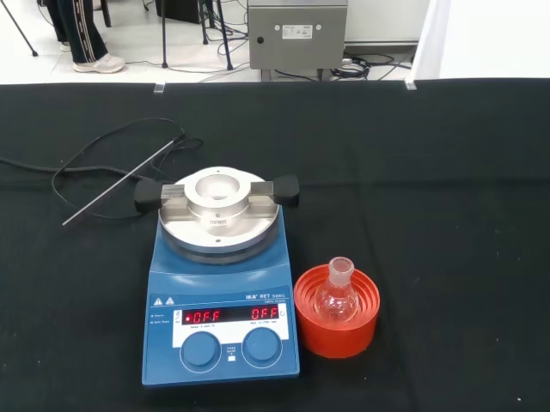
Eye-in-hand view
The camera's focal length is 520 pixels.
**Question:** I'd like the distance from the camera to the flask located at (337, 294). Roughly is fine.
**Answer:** about 56 centimetres

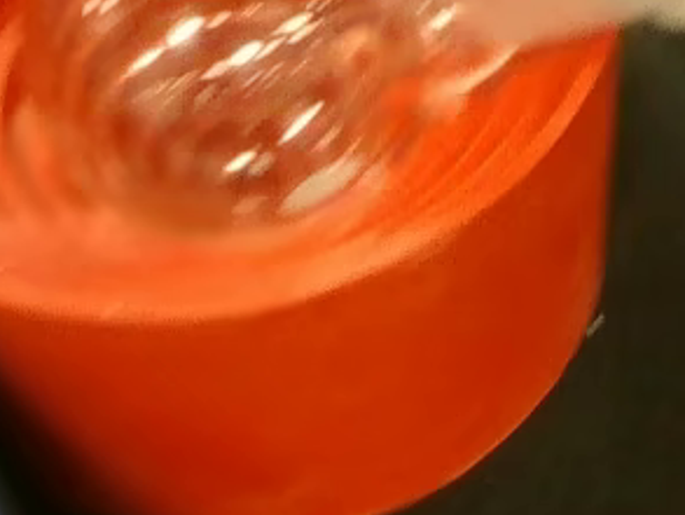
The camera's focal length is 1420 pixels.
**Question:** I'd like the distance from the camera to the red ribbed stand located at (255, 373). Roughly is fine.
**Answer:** about 15 centimetres

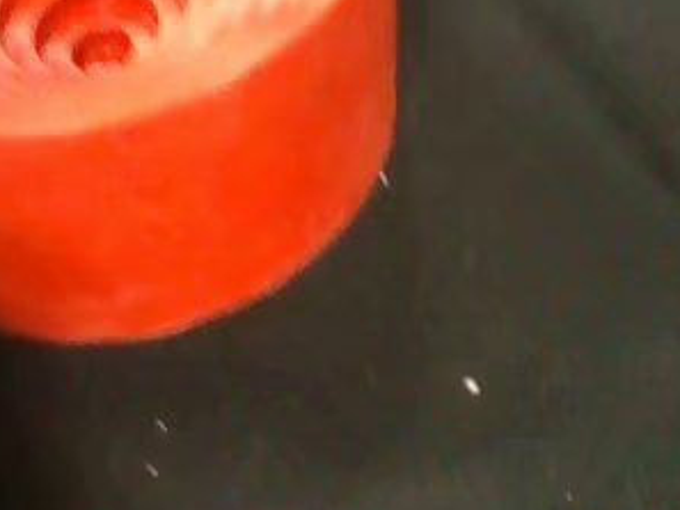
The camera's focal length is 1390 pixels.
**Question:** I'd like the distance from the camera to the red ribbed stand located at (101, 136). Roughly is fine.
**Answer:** about 16 centimetres

